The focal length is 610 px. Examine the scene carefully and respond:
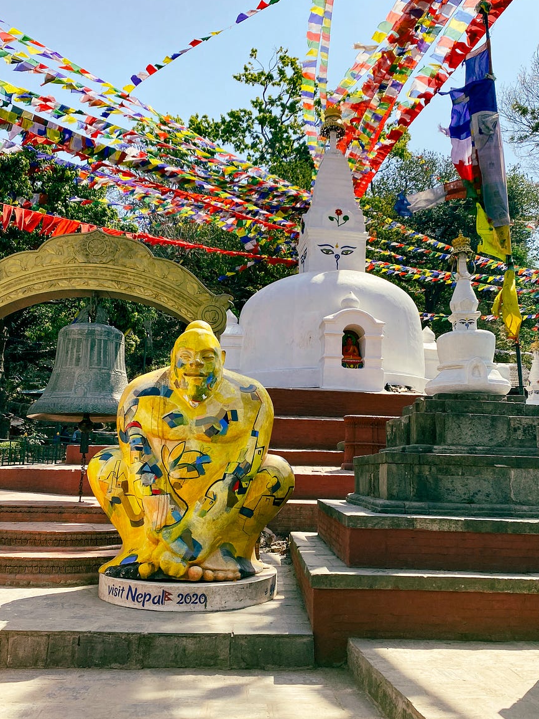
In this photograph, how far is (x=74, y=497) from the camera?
890 centimetres

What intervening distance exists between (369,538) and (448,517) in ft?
2.10

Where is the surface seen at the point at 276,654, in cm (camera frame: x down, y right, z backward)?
(198, 5, -407)

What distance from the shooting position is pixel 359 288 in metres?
15.3

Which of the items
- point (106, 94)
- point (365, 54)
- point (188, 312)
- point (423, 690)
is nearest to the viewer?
point (423, 690)

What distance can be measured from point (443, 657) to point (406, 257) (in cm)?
2436

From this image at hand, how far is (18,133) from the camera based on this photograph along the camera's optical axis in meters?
10.6

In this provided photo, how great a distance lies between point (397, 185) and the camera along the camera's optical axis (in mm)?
32471

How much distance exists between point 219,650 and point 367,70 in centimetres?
1443

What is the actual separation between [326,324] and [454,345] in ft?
21.4

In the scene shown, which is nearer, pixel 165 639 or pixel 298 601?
pixel 165 639

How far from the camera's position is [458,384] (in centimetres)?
610

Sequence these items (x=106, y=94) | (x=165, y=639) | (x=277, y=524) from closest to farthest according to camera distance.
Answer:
(x=165, y=639) < (x=277, y=524) < (x=106, y=94)

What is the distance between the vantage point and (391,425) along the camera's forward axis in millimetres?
6633

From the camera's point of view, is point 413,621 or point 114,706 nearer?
point 114,706

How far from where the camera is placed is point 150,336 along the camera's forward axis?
91.4ft

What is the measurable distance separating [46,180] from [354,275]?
1021cm

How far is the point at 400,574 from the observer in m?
4.31

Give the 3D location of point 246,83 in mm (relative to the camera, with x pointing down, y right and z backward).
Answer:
(-12709, -1050, -28128)

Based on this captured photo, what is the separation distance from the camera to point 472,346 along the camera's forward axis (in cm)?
756

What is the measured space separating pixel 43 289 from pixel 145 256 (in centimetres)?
122

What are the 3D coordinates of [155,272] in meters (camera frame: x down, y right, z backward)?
(-0.97, -1.27, -6.80)

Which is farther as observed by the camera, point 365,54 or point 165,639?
point 365,54
